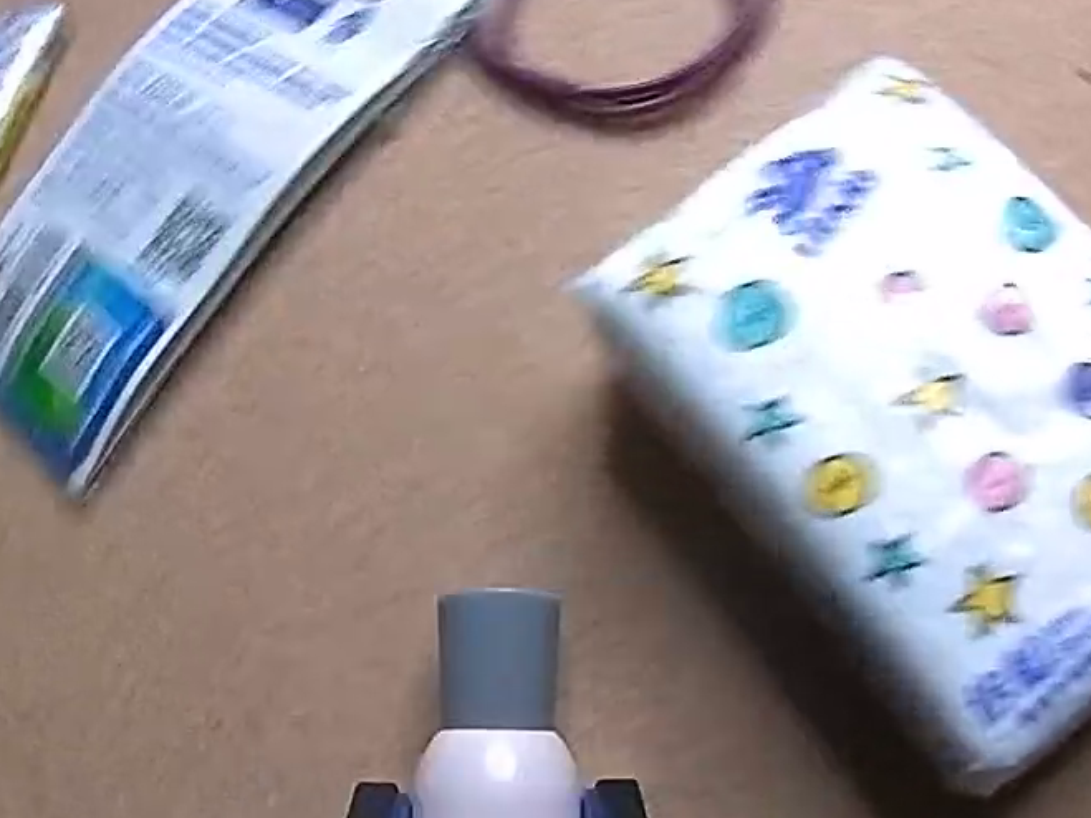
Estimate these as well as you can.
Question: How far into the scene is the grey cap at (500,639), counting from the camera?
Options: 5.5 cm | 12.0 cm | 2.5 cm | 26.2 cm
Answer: 12.0 cm

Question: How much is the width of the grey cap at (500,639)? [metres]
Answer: 0.014 m

